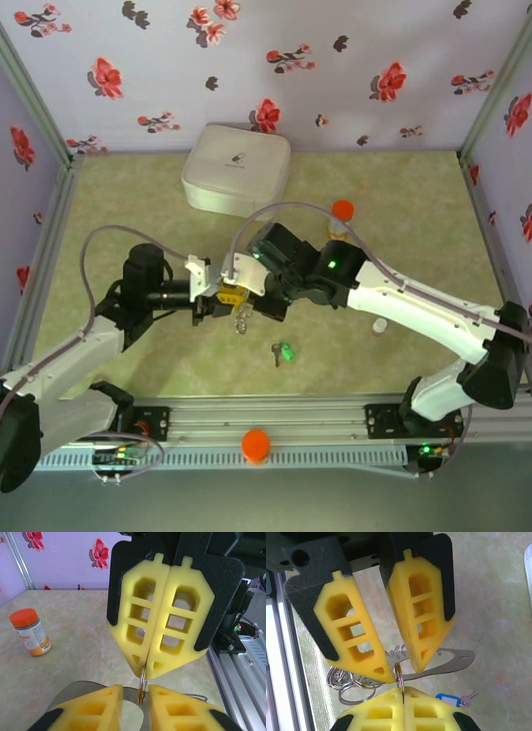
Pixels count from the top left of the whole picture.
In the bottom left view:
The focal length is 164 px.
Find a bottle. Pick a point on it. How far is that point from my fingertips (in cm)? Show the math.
Where the fingertips would meet: pixel (134, 682), depth: about 9.5 cm
Bottle: pixel (29, 631), depth: about 35.8 cm
Ahead = object depth - fingertip depth = 35.8 - 9.5 = 26.3 cm
Right of the fingertips: about -22.9 cm
Down from the fingertips: about -2.9 cm
Distance = sqrt(ahead^2 + right^2 + down^2) = sqrt(26.3^2 + (-22.9)^2 + (-2.9)^2) = 35.0 cm
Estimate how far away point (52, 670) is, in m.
0.367
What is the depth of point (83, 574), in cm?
74.1
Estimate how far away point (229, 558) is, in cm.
5.9
